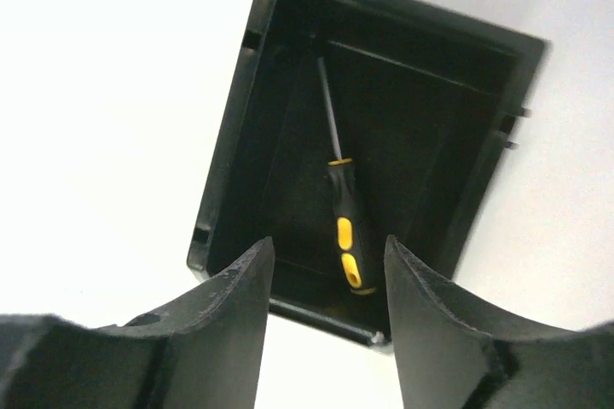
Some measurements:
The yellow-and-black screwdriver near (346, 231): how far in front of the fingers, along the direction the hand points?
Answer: Depth-wise, along the approach, the yellow-and-black screwdriver near (346, 231) lies in front of the fingers by 4.7 centimetres.
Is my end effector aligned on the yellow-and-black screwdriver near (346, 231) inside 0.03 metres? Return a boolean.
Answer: false
